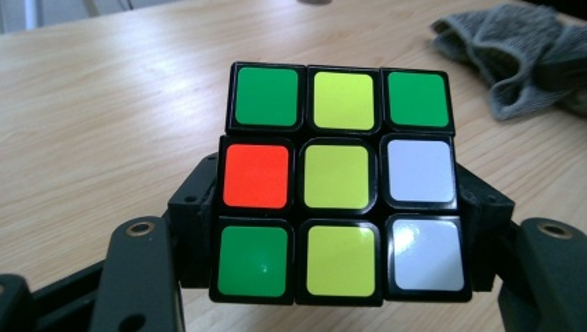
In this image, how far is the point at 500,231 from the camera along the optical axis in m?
0.07

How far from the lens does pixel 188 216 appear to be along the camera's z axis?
72mm

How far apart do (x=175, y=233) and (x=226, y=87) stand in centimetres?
20.4

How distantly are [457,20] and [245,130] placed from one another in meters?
0.29

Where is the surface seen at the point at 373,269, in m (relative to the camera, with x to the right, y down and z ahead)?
(0.019, 0.024, 0.070)

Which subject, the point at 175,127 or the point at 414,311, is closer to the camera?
the point at 414,311

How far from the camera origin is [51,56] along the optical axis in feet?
0.93

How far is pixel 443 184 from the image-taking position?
73 millimetres

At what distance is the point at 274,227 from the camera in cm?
7.2

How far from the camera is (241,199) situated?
0.07 m

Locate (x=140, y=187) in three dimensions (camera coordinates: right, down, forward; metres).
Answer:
(-0.094, 0.013, 0.184)

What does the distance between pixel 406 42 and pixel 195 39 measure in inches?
8.90

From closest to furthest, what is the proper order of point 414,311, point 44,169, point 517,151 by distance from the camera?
point 414,311 < point 44,169 < point 517,151

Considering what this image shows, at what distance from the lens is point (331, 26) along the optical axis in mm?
346

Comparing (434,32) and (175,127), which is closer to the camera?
(175,127)

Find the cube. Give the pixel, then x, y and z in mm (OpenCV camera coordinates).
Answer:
[339, 104], at (12, -16, 78)

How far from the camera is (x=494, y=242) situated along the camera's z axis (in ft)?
0.23

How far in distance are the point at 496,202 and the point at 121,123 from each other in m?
0.24
